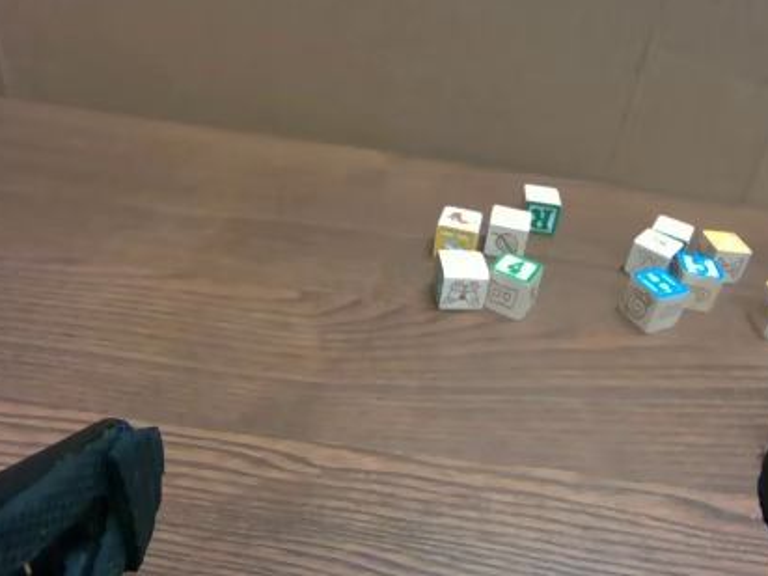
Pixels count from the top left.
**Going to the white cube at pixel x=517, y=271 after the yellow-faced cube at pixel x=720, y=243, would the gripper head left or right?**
left

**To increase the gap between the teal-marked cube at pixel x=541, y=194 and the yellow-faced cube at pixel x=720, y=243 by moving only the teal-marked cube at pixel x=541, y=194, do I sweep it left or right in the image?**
left

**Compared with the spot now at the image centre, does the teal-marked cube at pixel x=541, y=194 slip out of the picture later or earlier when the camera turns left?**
earlier

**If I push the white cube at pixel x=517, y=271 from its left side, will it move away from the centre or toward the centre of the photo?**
away from the centre

